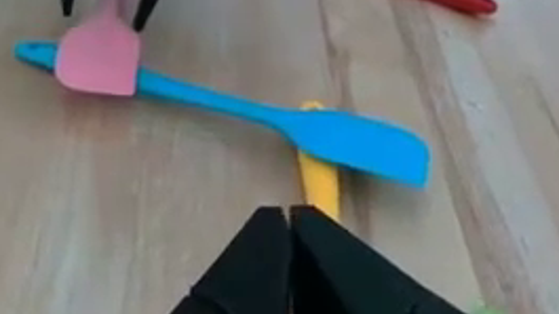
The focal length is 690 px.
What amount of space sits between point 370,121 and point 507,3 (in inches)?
7.84

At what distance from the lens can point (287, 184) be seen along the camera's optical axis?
304 millimetres

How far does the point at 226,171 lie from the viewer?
11.91 inches

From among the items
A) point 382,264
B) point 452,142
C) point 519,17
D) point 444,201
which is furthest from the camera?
point 519,17

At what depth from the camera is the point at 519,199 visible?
0.33 m

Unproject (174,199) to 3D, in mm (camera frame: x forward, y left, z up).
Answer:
(286, 45, -17)

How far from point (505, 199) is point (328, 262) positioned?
257mm

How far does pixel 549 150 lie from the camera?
1.167ft

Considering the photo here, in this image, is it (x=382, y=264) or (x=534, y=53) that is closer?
(x=382, y=264)

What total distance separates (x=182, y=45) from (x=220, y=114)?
0.187ft

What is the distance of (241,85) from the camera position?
13.67 inches

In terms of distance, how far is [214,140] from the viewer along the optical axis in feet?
1.03

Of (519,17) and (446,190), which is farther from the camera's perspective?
(519,17)

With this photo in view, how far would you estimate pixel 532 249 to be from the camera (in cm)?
30.5

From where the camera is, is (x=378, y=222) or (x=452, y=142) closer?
(x=378, y=222)

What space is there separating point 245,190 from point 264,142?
33 millimetres

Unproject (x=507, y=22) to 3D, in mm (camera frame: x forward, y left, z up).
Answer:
(442, -143, 86)

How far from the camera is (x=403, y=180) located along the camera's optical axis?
0.29 meters

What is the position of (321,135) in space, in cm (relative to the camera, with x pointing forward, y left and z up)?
(30.4, -1.8, 1.0)

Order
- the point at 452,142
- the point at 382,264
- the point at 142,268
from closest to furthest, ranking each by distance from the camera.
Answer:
the point at 382,264
the point at 142,268
the point at 452,142

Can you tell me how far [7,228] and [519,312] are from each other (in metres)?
0.20

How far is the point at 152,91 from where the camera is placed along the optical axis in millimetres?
316

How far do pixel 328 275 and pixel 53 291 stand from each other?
0.19 meters
